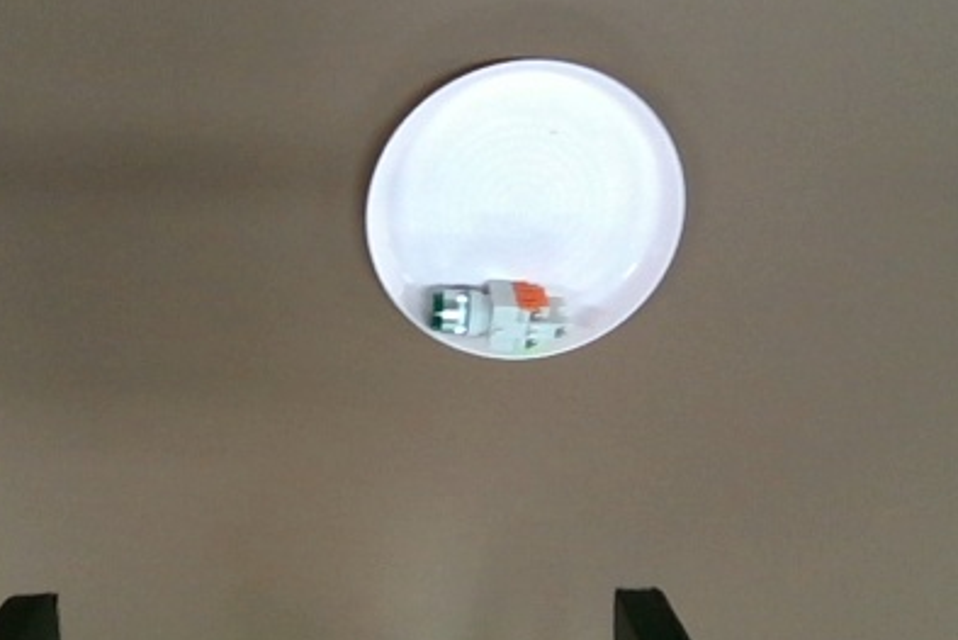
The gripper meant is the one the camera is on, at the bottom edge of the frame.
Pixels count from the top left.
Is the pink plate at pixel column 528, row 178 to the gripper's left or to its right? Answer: Right
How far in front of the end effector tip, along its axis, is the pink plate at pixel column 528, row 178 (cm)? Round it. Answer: Roughly 40 centimeters
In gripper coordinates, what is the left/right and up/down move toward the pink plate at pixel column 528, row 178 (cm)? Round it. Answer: Right by 9 centimeters, then up by 7 centimeters
